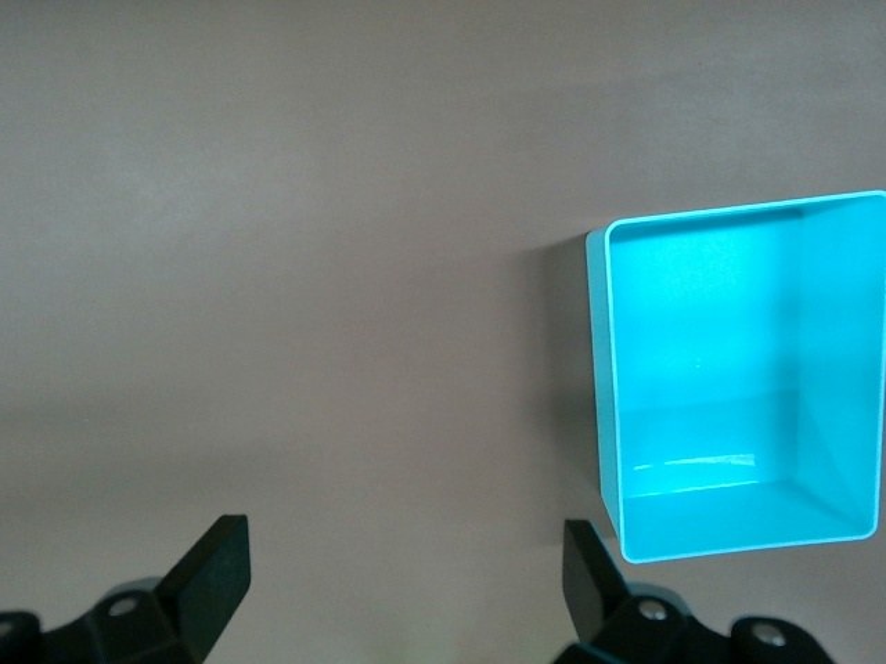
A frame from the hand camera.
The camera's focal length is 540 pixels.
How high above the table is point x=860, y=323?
approximately 6 centimetres
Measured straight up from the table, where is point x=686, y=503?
approximately 2 centimetres
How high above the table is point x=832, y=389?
approximately 3 centimetres
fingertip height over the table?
approximately 40 centimetres
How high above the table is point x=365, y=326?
approximately 0 centimetres
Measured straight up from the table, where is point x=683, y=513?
approximately 4 centimetres
